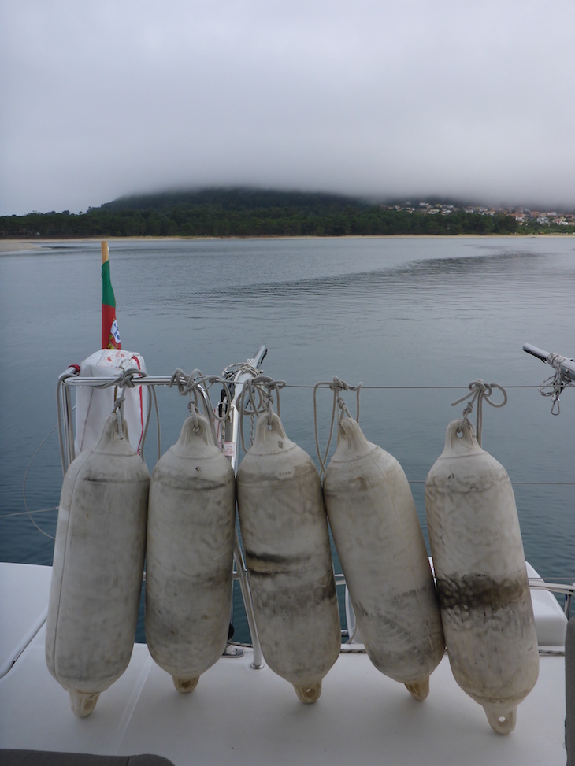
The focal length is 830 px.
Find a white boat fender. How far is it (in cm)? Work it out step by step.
Position in the image: (482, 577)
Edge pixels: (456, 421), (506, 733)
Span in the image = sqrt((506 - 456)^2 + (733 - 421)^2) = 316 px
Real span ≈ 63.0 cm
Distance from the camera = focal length * real span / span in the image = 830 * 63.0 / 316 = 165.5 cm
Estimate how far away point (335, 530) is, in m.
1.713
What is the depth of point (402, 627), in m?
1.697
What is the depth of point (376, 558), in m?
1.684
